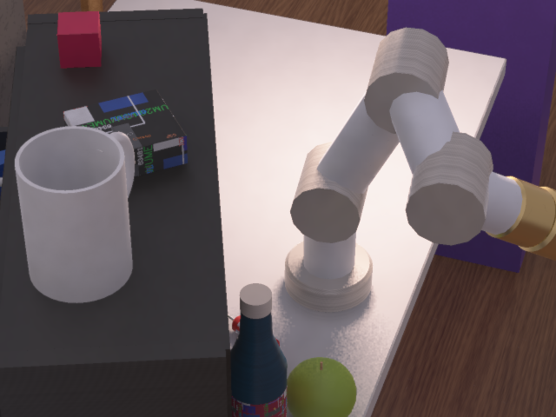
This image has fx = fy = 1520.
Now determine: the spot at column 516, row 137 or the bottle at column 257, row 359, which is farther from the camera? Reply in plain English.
Out of the spot at column 516, row 137 and the bottle at column 257, row 359, the one further from the camera is the spot at column 516, row 137.
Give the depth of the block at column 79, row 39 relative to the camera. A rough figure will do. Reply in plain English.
Relative to the camera, the block at column 79, row 39 sits at a depth of 1.3 m.
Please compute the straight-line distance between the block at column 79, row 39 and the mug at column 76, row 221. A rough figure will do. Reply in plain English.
The block at column 79, row 39 and the mug at column 76, row 221 sit about 0.3 m from each other.
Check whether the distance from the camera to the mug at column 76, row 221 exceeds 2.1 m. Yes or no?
no
